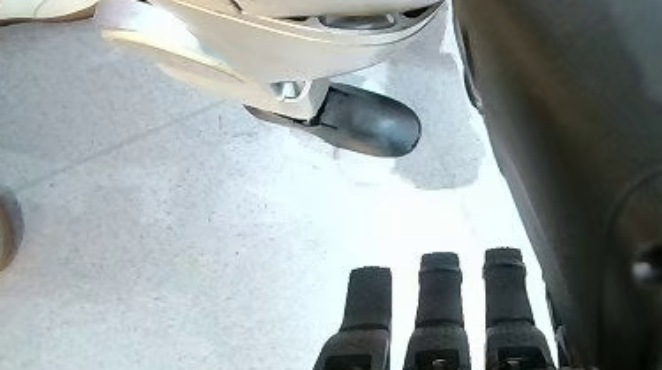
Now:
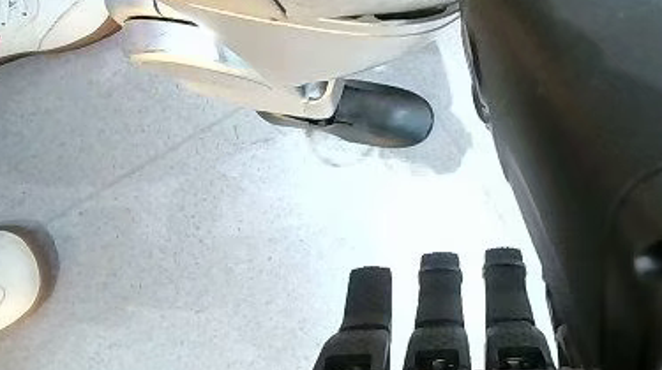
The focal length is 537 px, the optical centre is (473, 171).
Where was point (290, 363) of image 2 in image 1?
[243, 363]
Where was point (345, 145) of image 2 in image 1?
[329, 148]
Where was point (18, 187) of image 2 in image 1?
out of view
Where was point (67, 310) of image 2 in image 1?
[24, 282]
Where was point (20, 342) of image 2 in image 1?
out of view
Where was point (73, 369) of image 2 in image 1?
[21, 342]
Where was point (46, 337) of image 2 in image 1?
out of view
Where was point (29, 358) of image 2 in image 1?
out of view
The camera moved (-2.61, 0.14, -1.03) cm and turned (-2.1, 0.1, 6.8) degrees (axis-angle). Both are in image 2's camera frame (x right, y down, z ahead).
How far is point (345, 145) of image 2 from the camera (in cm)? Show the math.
In image 1: (329, 148)
Lens distortion: small
With the camera's turn undone = (329, 148) rotated by (2.1, -0.1, -6.8) degrees = (325, 146)
Parallax in x = 325 − 345 = -20 px
Pixels from centre = 325 − 473 = -148 px
Depth = (focal length × move right − pixels from centre × move ahead) ÷ parallax = (537 × (-2.61) − (-148) × (-1.03)) ÷ (-20) = (-1401.57 − 152.44) ÷ (-20) = -1554.01 ÷ (-20) = 77.7 cm
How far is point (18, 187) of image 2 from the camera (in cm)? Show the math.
In image 1: out of view, so can't triangulate
Depth ≈ 69.9 cm
